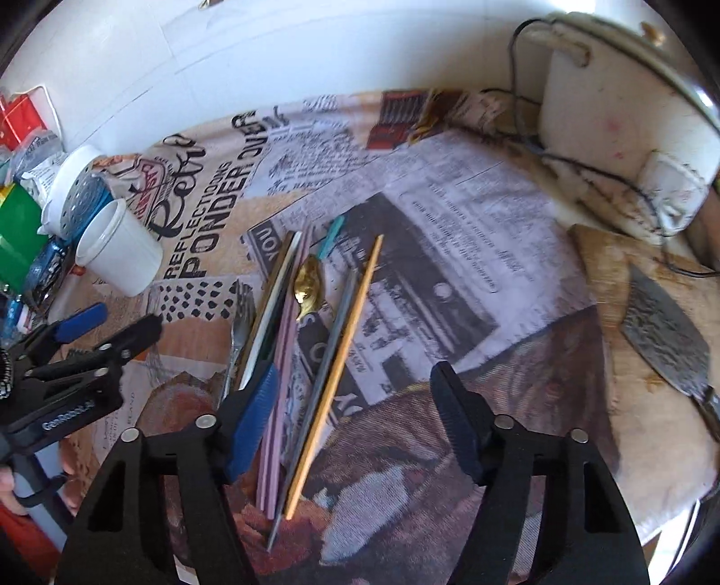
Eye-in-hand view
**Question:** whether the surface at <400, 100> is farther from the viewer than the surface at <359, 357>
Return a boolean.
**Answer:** true

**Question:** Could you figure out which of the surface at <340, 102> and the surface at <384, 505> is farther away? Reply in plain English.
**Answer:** Comparing the surface at <384, 505> and the surface at <340, 102>, the more distant object is the surface at <340, 102>.

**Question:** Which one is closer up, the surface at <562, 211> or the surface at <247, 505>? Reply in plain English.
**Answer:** Weighing the surface at <562, 211> against the surface at <247, 505> for camera distance, the nearer is the surface at <247, 505>.

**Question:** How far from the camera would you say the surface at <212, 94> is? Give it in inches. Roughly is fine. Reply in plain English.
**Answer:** Along the camera's viewing axis, the surface at <212, 94> is 12 inches out.

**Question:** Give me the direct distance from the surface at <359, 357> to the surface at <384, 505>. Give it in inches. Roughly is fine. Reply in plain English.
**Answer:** The surface at <359, 357> and the surface at <384, 505> are 4 inches apart.

